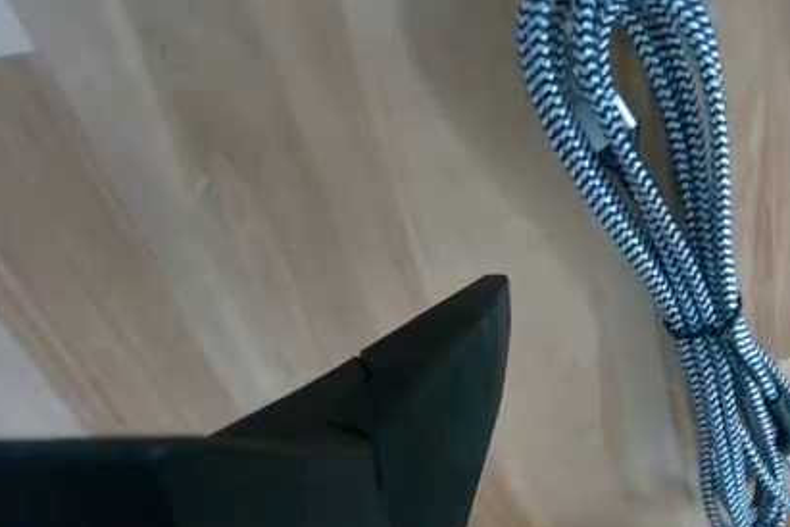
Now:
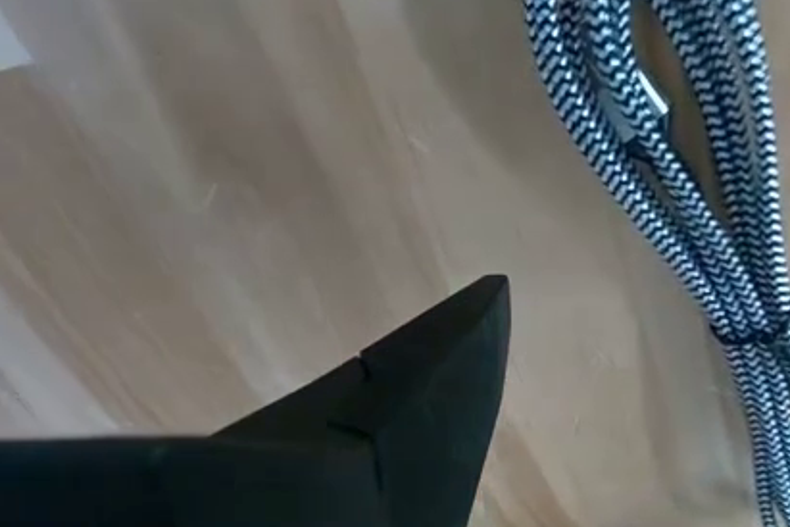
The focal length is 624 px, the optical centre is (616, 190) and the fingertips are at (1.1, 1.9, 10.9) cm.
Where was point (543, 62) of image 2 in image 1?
[531, 75]
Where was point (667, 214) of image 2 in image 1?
[632, 217]
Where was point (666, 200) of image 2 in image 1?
[631, 204]
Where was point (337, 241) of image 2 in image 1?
[320, 236]
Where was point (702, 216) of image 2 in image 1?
[664, 219]
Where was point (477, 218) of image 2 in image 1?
[456, 216]
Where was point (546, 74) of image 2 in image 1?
[533, 86]
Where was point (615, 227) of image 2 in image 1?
[582, 227]
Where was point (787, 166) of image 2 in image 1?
[737, 179]
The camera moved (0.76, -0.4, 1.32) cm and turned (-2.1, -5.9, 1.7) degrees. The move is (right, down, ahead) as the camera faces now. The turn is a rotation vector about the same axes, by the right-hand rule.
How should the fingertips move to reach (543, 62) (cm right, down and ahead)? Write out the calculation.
Same point in image 1: (531, 75)
Lens distortion: small
Corrected for the turn = (531, 75) rotated by (2.1, 5.9, -1.7) degrees = (592, 54)
Parallax in x = 592 − 543 = 49 px
Pixels from centre = 592 − 616 = -24 px
Depth = (focal length × move right − pixels from centre × move ahead) / parallax = (624 × 0.76 − (-24) × 1.32) / 49 = (474.24 − (-31.68)) / 49 = 505.92 / 49 = 10.3 cm
Right of the camera = (x − centre x) × depth / focal length = (543 − 616) × 10.3 / 624 = -1.2 cm
Down from the camera = (y − centre y) × depth / focal length = (62 − 190) × 10.3 / 624 = -2.1 cm
From the fingertips = (right, down, depth) − fingertips = (-1.2, -2.1, 10.3) − (1.1, 1.9, 10.9) = (-2.3, -4.0, -0.6) cm
Is that point where the fingertips would close? no
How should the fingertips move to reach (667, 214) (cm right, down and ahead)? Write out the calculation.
Same point in image 1: (632, 217)
Lens distortion: small
Corrected for the turn = (632, 217) rotated by (2.1, 5.9, -1.7) degrees = (697, 193)
Parallax in x = 697 − 667 = 30 px
Pixels from centre = 697 − 616 = 81 px
Depth = (focal length × move right − pixels from centre × move ahead) / parallax = (624 × 0.76 − 81 × 1.32) / 30 = (474.24 − 106.92) / 30 = 367.32 / 30 = 12.2 cm
Right of the camera = (x − centre x) × depth / focal length = (667 − 616) × 12.2 / 624 = 1.0 cm
Down from the camera = (y − centre y) × depth / focal length = (214 − 190) × 12.2 / 624 = 0.5 cm
From the fingertips = (right, down, depth) − fingertips = (1.0, 0.5, 12.2) − (1.1, 1.9, 10.9) = (-0.1, -1.4, 1.3) cm
Is that point where the fingertips would close? no
